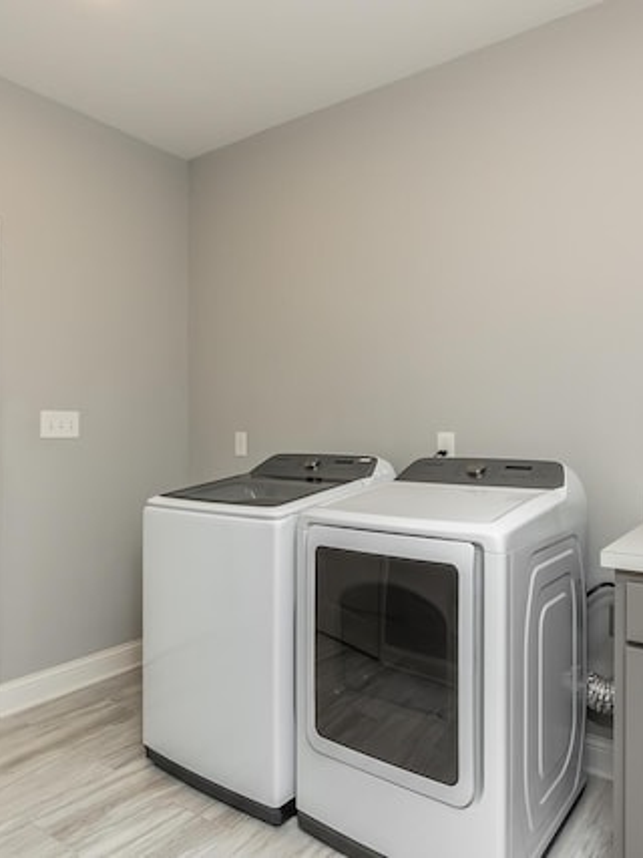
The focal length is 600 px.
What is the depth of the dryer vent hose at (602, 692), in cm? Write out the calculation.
Opposite edges: (600, 675), (600, 714)
Real size ~ 13.1 cm
Apparent size = 714 - 675 = 39 px
Depth = focal length * real size / apparent size = 600 * 13.1 / 39 = 201.5 cm
